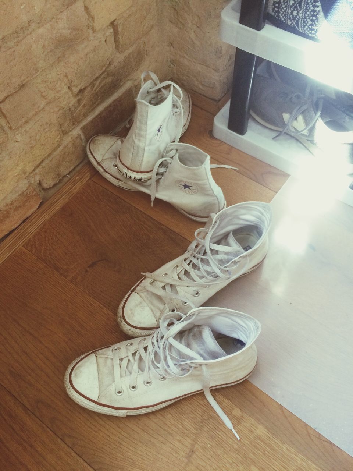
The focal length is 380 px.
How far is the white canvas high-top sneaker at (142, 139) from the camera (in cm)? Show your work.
Edge pixels: (178, 86), (105, 178)
Real size parallel to the image plane ≈ 31.5 cm
Apparent size = √((178 - 105)² + (178 - 86)²) = 117 px
Depth = focal length · real size / apparent size = 380 · 31.5 / 117 = 102.3 cm
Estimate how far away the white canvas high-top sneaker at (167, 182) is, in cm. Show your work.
Edge pixels: (87, 143), (225, 201)
Real size parallel to the image plane ≈ 39.7 cm
Apparent size = √((225 - 87)² + (201 - 143)²) = 150 px
Depth = focal length · real size / apparent size = 380 · 39.7 / 150 = 100.6 cm
